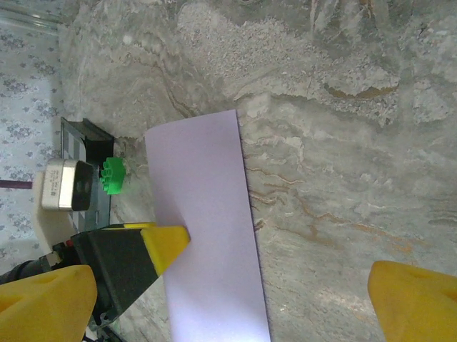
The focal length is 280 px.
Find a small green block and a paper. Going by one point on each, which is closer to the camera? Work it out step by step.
Small green block: at (113, 172), depth ≈ 40.3 cm
Paper: at (213, 281), depth ≈ 25.0 cm
Comparison: 25.0 < 40.3
Closer to the camera: paper
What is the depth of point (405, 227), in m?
0.136
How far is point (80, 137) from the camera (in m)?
0.439
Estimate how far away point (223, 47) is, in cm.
23.1
